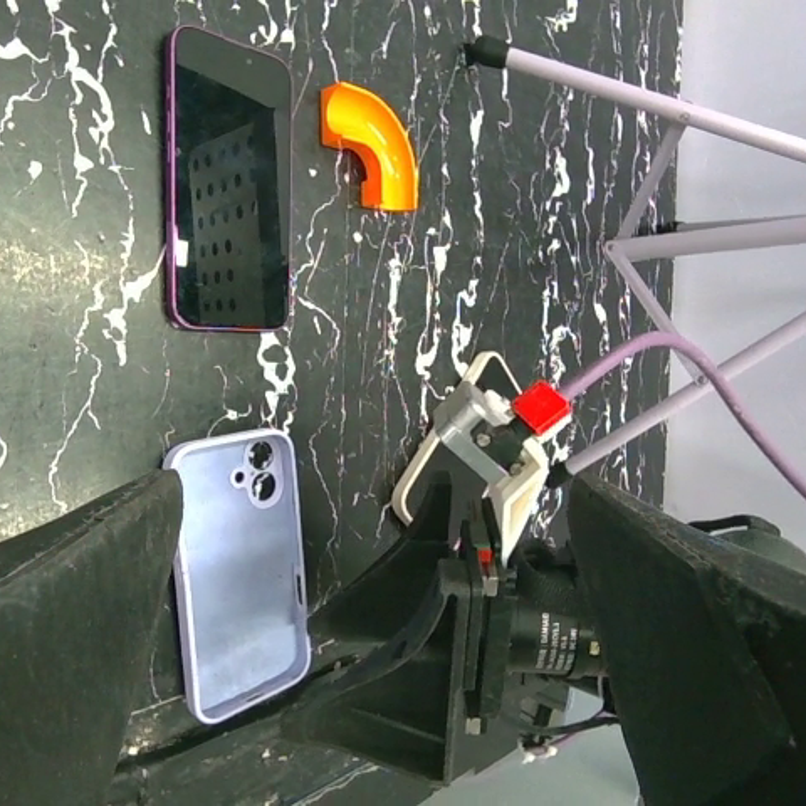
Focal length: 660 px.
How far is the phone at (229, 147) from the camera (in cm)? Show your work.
Real size ≈ 14.7 cm
Edges: (229, 41), (229, 328)
Size in pixels = 328 - 41 = 287 px
Depth = focal length × real size / size in pixels = 660 × 14.7 / 287 = 33.8 cm
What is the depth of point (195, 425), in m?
0.341
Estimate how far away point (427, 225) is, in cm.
45.7
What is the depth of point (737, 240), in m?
0.500
